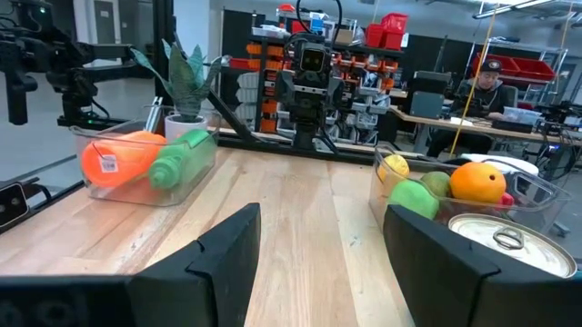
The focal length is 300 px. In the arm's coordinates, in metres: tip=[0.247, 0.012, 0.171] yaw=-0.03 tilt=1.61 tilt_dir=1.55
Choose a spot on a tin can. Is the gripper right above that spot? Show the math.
Tin can: pixel (506, 236)
Going straight down, the gripper lands: below the picture
Offset right in the picture ≈ 0.184 m
Offset up in the picture ≈ 0.127 m
Picture right, in the arm's axes = (cos(yaw), sin(yaw)) = (cos(-0.03), sin(-0.03)) = (1.000, -0.030)
Picture up, in the arm's axes = (-sin(yaw), cos(yaw)) = (0.030, 1.000)
Move = offset right × picture right + offset up × picture up = 0.184 × (1.000, -0.030) + 0.127 × (0.030, 1.000) = (0.188, 0.121) m
New position = tip + move = (0.247, 0.012) + (0.188, 0.121) = (0.435, 0.133) m
Distance to move = √(0.188² + 0.121²) = 0.224 m
Lined up (within 0.02 m)? 0.224 ≥ 0.02, so no
